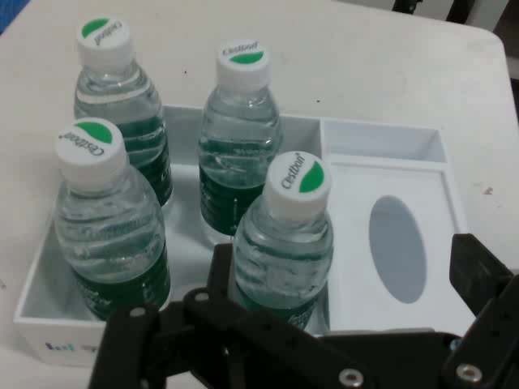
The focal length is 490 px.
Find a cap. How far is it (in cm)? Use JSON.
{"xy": [298, 185], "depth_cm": 23.0}
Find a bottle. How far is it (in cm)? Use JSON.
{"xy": [109, 220], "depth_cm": 26.0}
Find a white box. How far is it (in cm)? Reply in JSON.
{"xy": [404, 147], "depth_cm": 44.1}
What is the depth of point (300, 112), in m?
0.537
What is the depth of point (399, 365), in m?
0.105
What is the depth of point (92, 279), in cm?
28.9
